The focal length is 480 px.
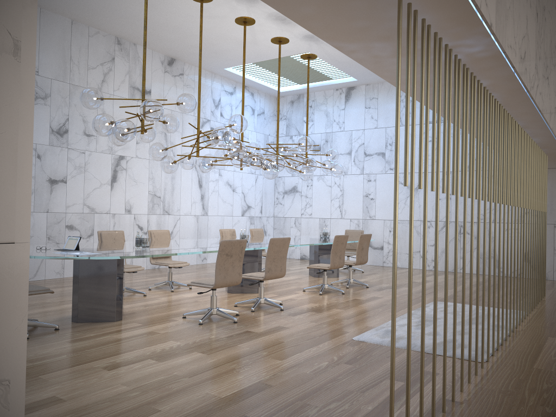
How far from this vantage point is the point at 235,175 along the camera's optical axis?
1349 cm

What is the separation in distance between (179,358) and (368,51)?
9.90 feet

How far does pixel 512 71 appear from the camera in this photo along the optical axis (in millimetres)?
3890

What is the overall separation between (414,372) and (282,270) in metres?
2.94

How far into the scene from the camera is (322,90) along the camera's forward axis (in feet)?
46.3

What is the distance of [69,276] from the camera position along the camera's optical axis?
9359 mm

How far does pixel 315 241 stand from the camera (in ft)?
28.7

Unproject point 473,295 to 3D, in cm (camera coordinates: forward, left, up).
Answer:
(829, -337, -150)

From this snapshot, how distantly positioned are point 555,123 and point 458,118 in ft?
13.6

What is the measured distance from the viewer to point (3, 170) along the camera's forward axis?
0.60 metres

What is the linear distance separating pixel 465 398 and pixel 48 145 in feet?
27.1

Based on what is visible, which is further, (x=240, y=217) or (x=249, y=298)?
(x=240, y=217)

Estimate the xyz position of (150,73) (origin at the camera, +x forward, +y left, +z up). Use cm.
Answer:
(1095, 290, 307)

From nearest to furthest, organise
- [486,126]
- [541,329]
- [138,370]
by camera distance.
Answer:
[138,370], [486,126], [541,329]

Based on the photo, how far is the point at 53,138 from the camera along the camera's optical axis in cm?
905

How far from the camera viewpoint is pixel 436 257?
304cm

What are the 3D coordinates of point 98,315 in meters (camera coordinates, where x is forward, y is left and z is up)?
(5.62, 2.09, -1.24)

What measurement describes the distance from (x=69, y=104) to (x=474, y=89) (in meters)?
7.90

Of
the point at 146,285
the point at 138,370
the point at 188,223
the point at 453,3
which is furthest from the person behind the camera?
the point at 188,223

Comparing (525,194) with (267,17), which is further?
(267,17)

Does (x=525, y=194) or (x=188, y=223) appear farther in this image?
(x=188, y=223)

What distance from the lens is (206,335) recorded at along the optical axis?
16.9 ft

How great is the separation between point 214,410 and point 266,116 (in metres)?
12.2
